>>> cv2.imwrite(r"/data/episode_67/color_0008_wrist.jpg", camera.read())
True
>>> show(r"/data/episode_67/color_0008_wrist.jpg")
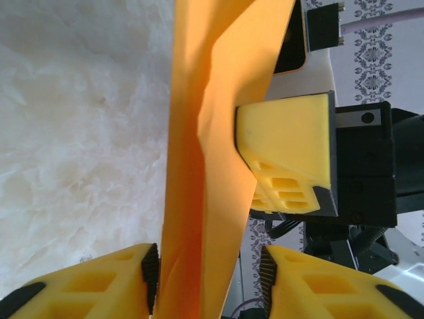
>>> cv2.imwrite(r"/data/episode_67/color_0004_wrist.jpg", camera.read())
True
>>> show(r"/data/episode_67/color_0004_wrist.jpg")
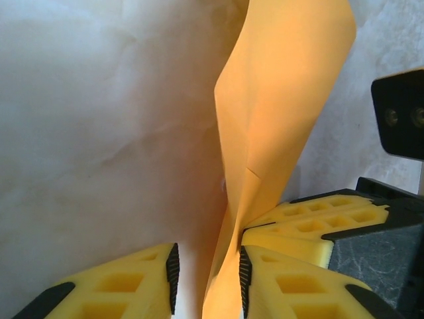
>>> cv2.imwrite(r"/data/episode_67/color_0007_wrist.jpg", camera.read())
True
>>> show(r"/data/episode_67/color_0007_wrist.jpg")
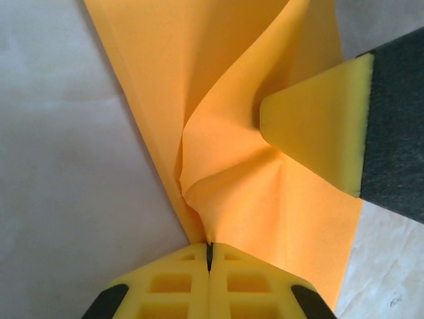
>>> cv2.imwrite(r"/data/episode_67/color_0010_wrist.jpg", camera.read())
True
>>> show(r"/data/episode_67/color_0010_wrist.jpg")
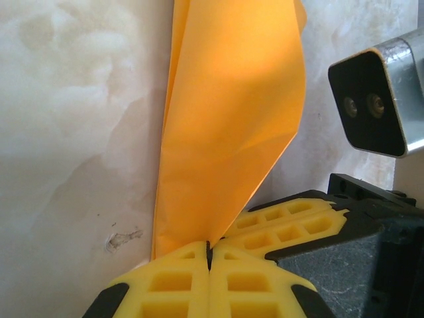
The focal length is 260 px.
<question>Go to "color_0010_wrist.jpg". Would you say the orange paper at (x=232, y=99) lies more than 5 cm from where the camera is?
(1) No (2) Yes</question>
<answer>(2)</answer>
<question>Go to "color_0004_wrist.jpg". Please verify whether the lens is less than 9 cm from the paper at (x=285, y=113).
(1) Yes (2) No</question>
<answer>(2)</answer>
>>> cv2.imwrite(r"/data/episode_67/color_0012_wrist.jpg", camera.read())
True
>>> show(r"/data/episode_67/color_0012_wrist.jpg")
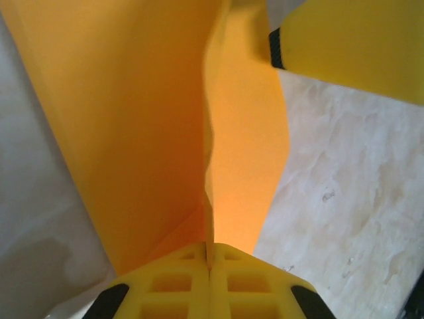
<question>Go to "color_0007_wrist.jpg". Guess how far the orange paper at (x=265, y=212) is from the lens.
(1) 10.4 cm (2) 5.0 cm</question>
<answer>(1)</answer>
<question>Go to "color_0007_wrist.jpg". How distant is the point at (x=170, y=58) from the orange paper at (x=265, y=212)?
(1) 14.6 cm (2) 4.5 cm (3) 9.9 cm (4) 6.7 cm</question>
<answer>(4)</answer>
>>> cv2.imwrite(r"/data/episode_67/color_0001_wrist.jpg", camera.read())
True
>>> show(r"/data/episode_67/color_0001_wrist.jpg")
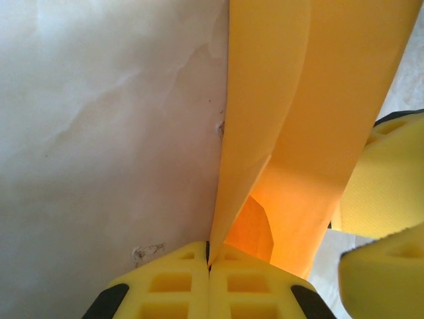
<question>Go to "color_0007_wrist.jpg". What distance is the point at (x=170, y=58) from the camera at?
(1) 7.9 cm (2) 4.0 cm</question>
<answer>(1)</answer>
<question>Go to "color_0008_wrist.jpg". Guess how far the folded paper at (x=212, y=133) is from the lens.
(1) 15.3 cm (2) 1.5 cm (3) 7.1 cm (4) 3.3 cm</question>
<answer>(3)</answer>
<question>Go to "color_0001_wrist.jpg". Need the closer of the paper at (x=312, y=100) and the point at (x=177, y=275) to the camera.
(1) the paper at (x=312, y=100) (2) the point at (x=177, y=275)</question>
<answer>(2)</answer>
